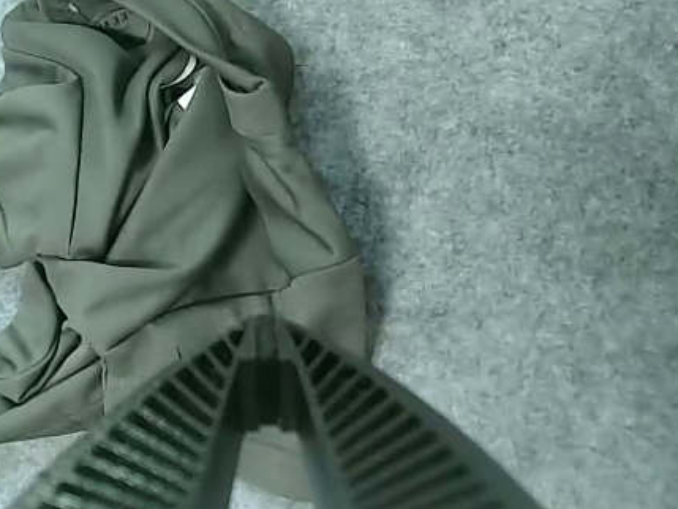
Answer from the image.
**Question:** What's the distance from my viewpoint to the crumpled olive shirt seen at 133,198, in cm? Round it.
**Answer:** 29 centimetres

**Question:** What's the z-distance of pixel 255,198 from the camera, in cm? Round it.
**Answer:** 29 centimetres

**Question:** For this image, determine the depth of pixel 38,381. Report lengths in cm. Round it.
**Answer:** 30 centimetres

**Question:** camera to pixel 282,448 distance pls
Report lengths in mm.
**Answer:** 292 millimetres

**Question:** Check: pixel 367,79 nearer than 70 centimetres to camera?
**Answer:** yes

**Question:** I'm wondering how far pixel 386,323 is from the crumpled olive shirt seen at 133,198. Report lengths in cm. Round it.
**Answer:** 12 centimetres

